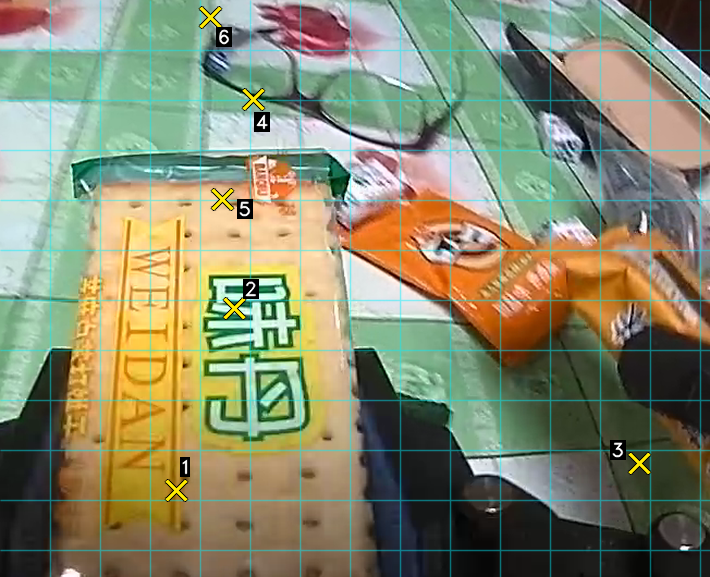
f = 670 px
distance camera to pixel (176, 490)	4 inches.
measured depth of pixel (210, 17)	16 inches.
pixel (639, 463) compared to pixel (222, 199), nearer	Pixel (222, 199).
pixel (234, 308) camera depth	4 inches.
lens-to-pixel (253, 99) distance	13 inches.
